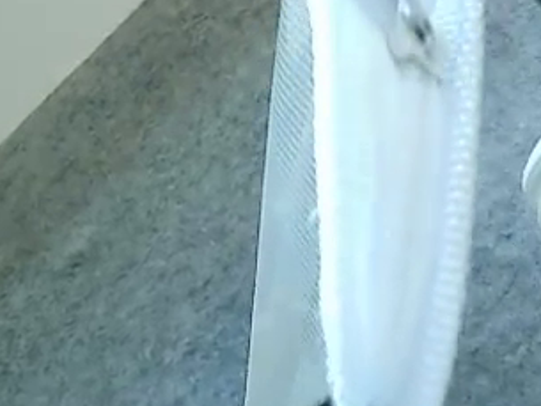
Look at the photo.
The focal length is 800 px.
> I'm wondering how far the surface at column 433, row 71 is from the surface at column 371, row 371. (Unit: cm) Round it. Don't use digits.
four centimetres
> Estimate how far the surface at column 346, row 249 lies from the surface at column 378, row 312 in the physical scene. (Unit: cm) Round it. Don't use digits.
one centimetre
> Tell me the distance between the camera and the surface at column 433, row 71. (Unit: cm) Round it. Don't use digits.
eleven centimetres
> How far away from the viewer does the surface at column 343, row 213 sit (cm)? Round it. Don't use digits.
eleven centimetres
> How far back from the lens is the surface at column 353, row 346 (cm)? Round it. Don't use digits.
ten centimetres
